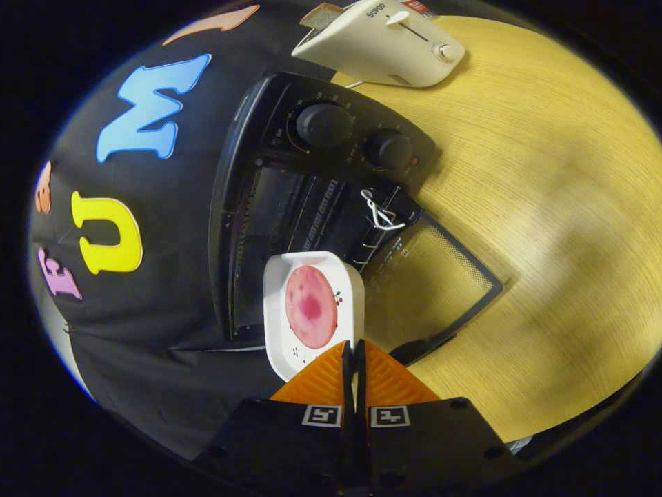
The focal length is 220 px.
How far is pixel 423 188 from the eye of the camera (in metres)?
0.23

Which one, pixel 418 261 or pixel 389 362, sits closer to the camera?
pixel 389 362

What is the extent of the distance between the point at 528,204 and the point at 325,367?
20.3 centimetres

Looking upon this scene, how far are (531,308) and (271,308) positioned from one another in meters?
0.26

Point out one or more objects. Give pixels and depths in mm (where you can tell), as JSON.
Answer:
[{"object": "cream pop-up toaster", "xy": [383, 41]}, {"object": "small white plate", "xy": [278, 297], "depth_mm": 241}, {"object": "black toaster oven", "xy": [300, 206]}, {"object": "light wooden table", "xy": [569, 206]}]

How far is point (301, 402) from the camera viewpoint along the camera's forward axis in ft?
0.24

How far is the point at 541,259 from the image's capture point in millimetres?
112

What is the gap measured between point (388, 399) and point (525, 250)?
0.16 m

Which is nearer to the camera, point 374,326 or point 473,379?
point 473,379

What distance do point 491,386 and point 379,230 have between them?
0.711ft

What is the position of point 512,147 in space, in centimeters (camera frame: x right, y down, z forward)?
(16.0, -11.0, 13.0)

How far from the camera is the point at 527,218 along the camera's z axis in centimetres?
12.4

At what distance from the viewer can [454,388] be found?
0.523 ft

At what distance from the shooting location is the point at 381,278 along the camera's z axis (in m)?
0.28

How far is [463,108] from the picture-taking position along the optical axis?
0.551 feet

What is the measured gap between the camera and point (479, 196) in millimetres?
166

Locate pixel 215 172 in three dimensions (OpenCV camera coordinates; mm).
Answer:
(-304, -220, 484)

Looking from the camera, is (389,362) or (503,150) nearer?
(389,362)
